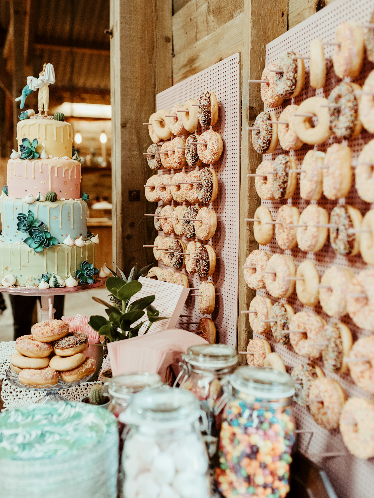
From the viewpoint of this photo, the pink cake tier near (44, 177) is 1.82 m away.
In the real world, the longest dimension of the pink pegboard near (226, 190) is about 0.69 m.
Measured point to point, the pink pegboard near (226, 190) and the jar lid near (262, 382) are 0.63 m apart.
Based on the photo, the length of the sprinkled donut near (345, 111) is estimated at 0.10 m.
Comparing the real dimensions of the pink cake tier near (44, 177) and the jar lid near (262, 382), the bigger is the pink cake tier.
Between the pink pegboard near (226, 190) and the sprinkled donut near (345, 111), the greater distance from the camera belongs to the pink pegboard.
